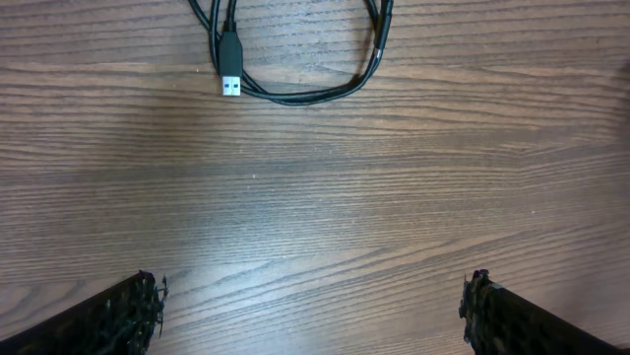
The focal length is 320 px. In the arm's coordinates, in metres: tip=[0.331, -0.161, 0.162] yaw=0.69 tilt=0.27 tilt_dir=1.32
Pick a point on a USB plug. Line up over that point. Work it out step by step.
USB plug: at (229, 80)
Where the gripper would land: (268, 158)
Error right in the image ~ -0.026 m
Error up in the image ~ 0.059 m
Image right, in the arm's axes = (cos(yaw), sin(yaw)) = (cos(0.69), sin(0.69)) = (0.771, 0.637)
Image up, in the arm's axes = (-sin(yaw), cos(yaw)) = (-0.637, 0.771)
Move = error right * image right + error up * image up = -0.026 * (0.771, 0.637) + 0.059 * (-0.637, 0.771) = (-0.058, 0.029) m
Target = tip + move = (0.331, -0.161) + (-0.058, 0.029) = (0.273, -0.132) m
Distance to move = sqrt((-0.058)**2 + 0.029**2) = 0.065 m
Lined up before the move (within 0.02 m)? 0.065 >= 0.02, so no
